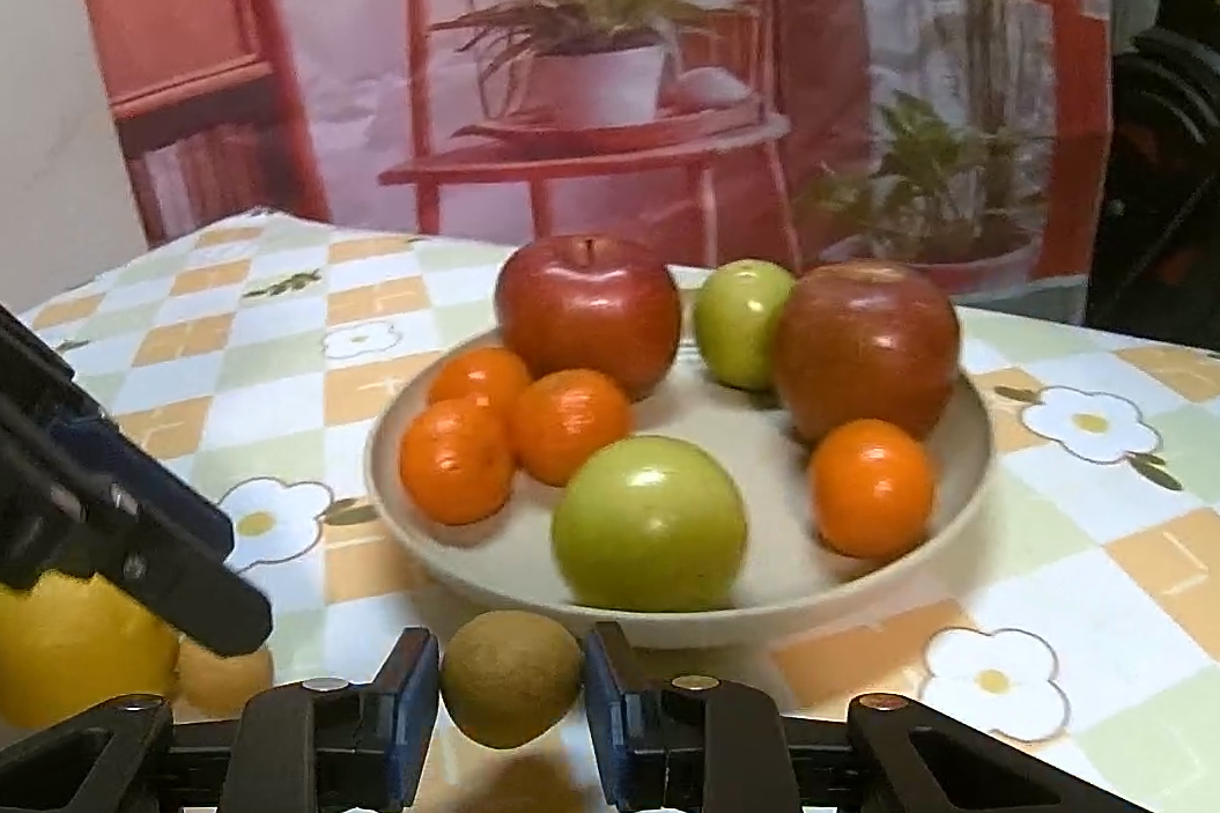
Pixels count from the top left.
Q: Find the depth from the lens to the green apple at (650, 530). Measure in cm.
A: 19.1 cm.
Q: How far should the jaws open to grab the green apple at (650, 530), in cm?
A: 4.5 cm.
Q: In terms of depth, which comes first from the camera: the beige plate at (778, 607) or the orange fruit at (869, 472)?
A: The beige plate.
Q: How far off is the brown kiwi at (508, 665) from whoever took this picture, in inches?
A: 5.4 in.
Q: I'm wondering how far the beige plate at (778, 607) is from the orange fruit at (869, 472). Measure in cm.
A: 5.3 cm.
